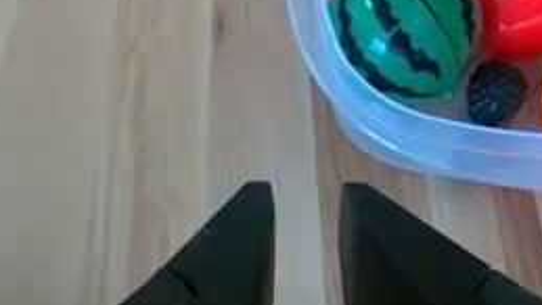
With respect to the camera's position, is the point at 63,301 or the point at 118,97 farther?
the point at 118,97

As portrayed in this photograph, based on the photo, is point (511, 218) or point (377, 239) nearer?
point (377, 239)

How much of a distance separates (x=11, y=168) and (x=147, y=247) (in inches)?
2.51

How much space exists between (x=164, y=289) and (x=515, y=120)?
0.24m

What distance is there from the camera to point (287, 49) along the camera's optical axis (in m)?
0.30

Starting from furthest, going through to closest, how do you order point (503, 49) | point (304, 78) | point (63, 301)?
1. point (304, 78)
2. point (503, 49)
3. point (63, 301)

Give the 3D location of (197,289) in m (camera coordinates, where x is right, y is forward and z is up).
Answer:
(-0.008, 0.071, -0.014)

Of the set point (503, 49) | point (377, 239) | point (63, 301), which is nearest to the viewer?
point (377, 239)

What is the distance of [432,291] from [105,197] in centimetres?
20.6

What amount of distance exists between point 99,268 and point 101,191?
3.1 centimetres

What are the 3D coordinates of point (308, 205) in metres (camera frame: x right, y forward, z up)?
(0.014, 0.266, -0.020)

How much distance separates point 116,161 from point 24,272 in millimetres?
54

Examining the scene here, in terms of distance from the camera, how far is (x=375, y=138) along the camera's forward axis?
26.8 cm

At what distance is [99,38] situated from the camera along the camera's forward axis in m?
0.30

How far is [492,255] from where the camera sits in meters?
0.26

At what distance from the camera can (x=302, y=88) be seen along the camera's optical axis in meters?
0.29

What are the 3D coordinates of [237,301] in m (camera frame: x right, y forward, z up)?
(-0.003, 0.068, -0.015)

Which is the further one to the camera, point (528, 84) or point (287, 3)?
point (287, 3)

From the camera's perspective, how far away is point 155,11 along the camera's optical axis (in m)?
0.31

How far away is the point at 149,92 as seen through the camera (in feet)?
0.94

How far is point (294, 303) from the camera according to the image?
0.812 feet

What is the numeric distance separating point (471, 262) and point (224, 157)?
200 mm

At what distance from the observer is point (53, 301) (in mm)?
241
